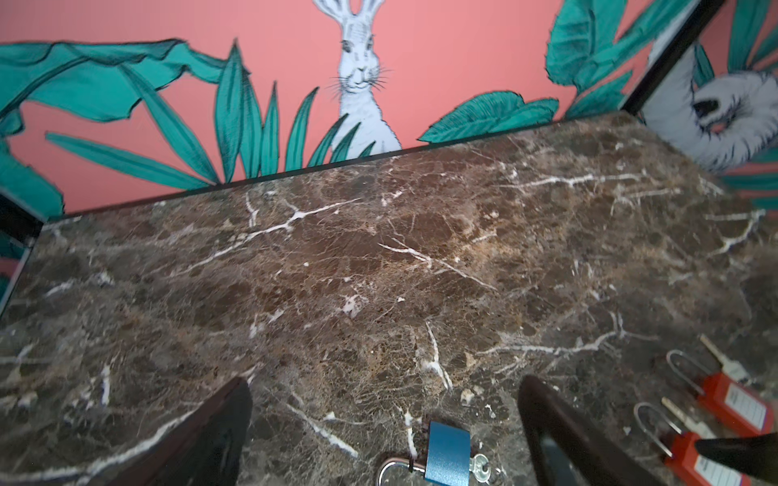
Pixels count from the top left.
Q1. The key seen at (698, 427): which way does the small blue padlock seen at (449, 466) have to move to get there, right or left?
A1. right

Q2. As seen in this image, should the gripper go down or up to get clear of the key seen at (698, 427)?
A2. up

